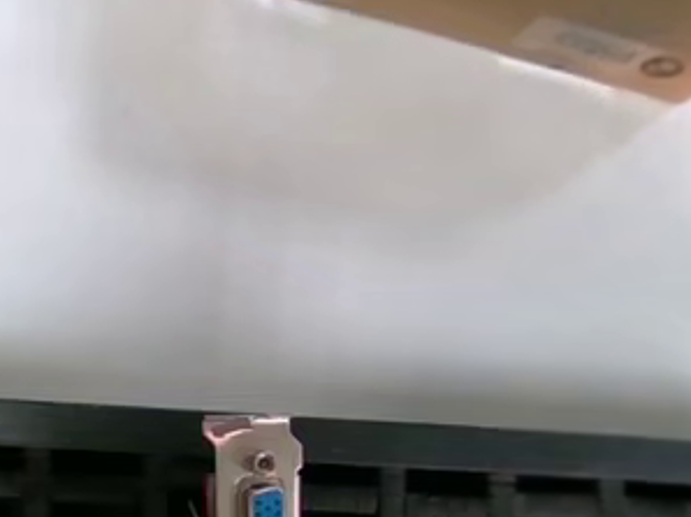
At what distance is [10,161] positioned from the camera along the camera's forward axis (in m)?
0.40

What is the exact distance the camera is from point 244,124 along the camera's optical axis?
43.4 cm

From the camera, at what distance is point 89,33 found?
424mm

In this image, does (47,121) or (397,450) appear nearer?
(397,450)

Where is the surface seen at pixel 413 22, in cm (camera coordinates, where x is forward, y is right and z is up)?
(45.8, 3.1, 11.2)

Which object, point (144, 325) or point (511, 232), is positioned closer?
point (144, 325)

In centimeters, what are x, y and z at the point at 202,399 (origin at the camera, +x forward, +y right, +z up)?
(40.2, -6.4, -6.4)

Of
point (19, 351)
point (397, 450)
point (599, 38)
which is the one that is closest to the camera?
point (397, 450)

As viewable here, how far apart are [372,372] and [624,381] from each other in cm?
12.6

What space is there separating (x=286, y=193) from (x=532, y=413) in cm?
15.6

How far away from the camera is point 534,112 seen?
0.47m

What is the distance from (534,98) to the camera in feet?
1.56

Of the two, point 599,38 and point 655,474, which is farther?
point 599,38

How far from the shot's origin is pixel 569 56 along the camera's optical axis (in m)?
0.47

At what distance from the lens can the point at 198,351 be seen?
0.41m

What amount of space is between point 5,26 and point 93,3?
0.140 ft

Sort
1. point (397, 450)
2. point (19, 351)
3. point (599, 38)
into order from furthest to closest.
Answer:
1. point (599, 38)
2. point (19, 351)
3. point (397, 450)

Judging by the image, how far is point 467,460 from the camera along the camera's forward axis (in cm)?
29.8

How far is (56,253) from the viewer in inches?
15.72

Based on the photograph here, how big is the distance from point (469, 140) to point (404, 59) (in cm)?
5.0

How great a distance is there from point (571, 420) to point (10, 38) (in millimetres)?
319

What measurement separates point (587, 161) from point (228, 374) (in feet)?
0.68

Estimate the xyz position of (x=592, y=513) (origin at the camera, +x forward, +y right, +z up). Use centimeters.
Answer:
(31.6, 8.3, -8.7)
